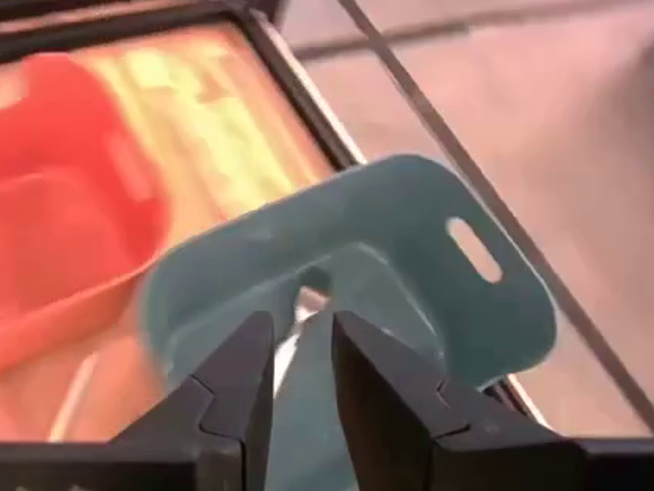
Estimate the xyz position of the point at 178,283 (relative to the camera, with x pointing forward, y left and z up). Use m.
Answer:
(0.341, 0.102, -0.026)

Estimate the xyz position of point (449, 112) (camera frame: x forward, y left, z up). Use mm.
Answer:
(1988, -452, 501)

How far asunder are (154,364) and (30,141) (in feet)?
0.764

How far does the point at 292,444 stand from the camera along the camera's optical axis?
389mm

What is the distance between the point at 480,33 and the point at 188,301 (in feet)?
7.417

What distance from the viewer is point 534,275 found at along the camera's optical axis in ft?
1.292

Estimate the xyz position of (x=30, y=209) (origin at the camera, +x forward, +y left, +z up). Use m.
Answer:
(0.397, 0.245, 0.030)

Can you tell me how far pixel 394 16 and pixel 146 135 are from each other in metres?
1.919

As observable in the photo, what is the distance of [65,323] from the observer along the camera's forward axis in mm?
307

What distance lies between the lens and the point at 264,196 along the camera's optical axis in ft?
1.613

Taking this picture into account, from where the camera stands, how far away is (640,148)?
7.531ft

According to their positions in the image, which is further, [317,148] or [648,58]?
[648,58]

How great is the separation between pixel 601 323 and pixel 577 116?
0.929 metres

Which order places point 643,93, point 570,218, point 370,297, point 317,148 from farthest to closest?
1. point 643,93
2. point 570,218
3. point 317,148
4. point 370,297

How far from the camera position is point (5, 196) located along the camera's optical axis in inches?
15.46

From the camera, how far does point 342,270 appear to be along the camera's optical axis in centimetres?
47.5

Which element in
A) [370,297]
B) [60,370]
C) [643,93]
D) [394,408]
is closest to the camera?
[394,408]

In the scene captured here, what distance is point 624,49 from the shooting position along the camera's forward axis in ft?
8.584

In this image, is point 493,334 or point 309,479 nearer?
point 309,479

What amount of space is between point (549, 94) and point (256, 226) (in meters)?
2.219

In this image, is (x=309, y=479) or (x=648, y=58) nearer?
(x=309, y=479)

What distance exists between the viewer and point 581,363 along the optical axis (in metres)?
1.686

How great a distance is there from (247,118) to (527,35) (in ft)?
7.423
